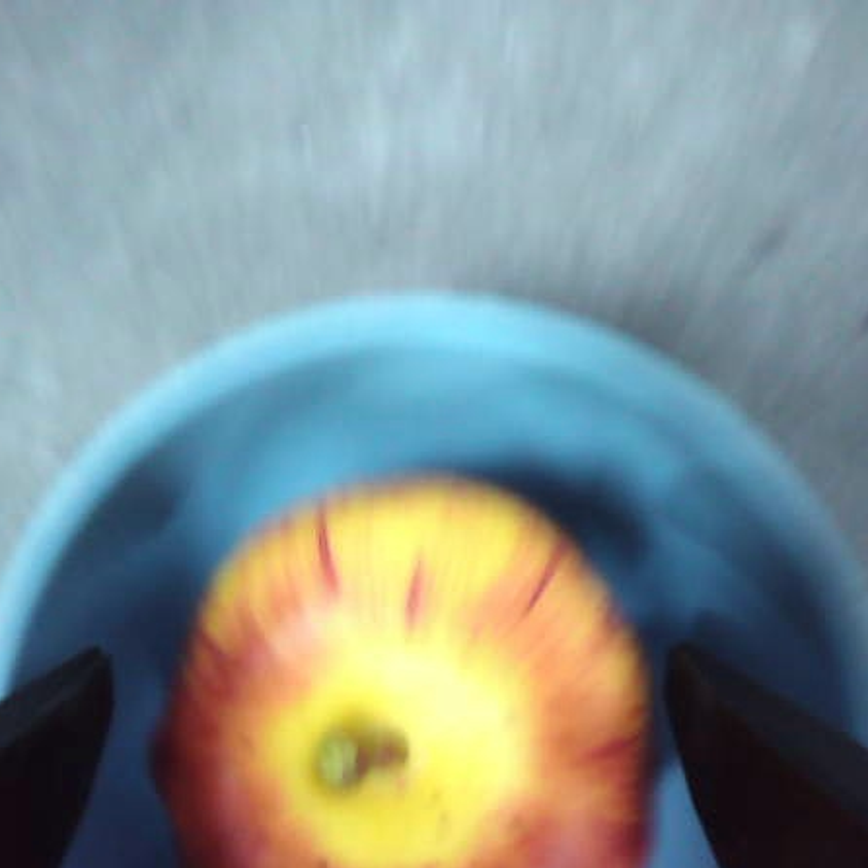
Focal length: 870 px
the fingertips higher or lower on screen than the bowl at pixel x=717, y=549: Lower.
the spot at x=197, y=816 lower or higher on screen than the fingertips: Lower.
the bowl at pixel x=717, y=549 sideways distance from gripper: Right: 2 inches.
